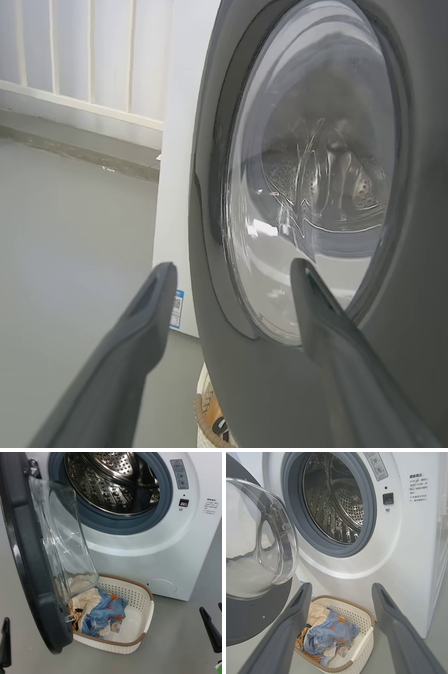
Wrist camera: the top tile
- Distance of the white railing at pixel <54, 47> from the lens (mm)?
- 1308 millimeters.
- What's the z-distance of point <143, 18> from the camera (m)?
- 1.16 meters.
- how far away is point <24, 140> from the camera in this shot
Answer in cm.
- 140 centimeters.
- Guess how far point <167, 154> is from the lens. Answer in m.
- 0.51 meters.
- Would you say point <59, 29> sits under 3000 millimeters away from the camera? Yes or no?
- Yes.
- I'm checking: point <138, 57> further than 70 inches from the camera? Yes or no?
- No.
